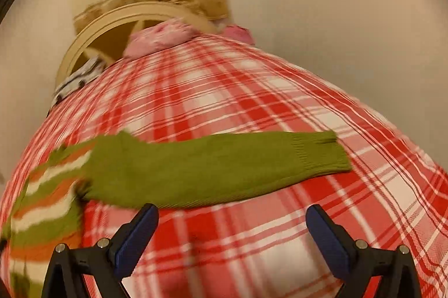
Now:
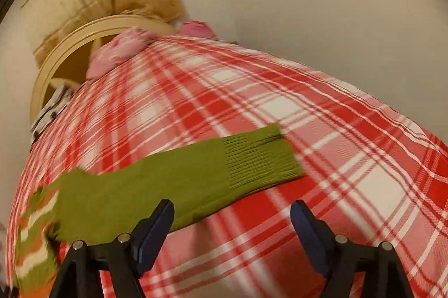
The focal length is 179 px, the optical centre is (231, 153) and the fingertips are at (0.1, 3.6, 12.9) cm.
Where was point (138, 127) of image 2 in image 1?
[197, 109]
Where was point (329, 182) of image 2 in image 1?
[367, 178]
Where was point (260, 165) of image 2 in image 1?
[321, 157]
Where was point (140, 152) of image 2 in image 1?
[203, 131]
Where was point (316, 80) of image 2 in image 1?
[356, 105]
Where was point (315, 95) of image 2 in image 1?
[356, 117]
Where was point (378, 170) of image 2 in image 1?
[399, 178]
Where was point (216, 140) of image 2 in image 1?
[286, 133]
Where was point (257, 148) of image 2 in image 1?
[318, 145]
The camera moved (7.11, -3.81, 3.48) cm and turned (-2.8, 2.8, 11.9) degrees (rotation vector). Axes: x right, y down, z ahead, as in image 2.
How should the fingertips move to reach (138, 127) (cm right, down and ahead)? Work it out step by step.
Same point in image 1: (197, 109)
Lens distortion: too large to triangulate
Depth by eye ~ 29.2 cm
Right of the camera ~ -17.0 cm
Down from the camera ~ -4.8 cm
Offset = (right, down, depth) - fingertips = (-17.0, -4.8, 29.2) - (0.1, 3.6, 12.9) = (-17.1, -8.4, 16.3) cm
Between the fingers? no
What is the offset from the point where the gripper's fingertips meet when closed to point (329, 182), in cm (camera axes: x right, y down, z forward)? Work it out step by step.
Same point in image 1: (367, 178)
Lens distortion: too large to triangulate
Depth by eye ~ 14.7 cm
Right of the camera ~ 9.1 cm
Down from the camera ~ 2.7 cm
Offset = (right, down, depth) - fingertips = (9.1, 2.7, 14.7) - (0.1, 3.6, 12.9) = (9.0, -0.9, 1.8) cm
Between the fingers? no
